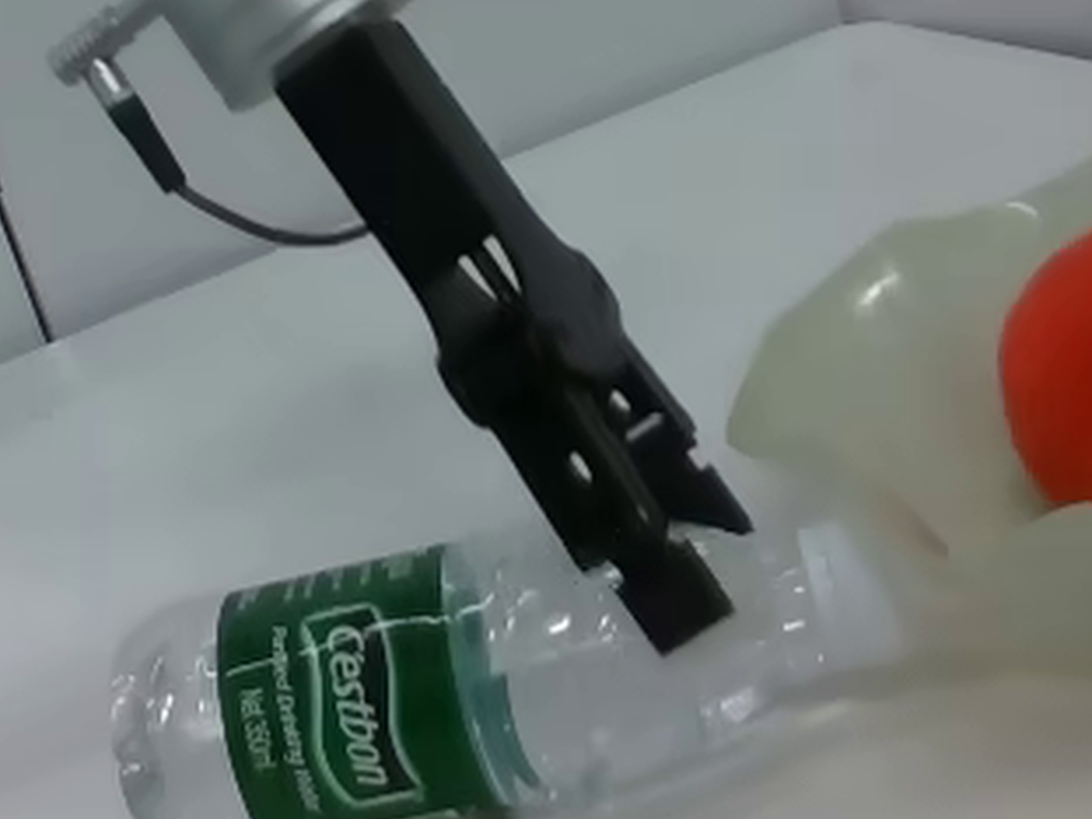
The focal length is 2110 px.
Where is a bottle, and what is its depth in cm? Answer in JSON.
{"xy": [467, 680], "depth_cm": 46.4}
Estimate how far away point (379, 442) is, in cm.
71.4
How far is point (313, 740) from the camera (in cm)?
47.2
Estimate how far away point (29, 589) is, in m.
0.689
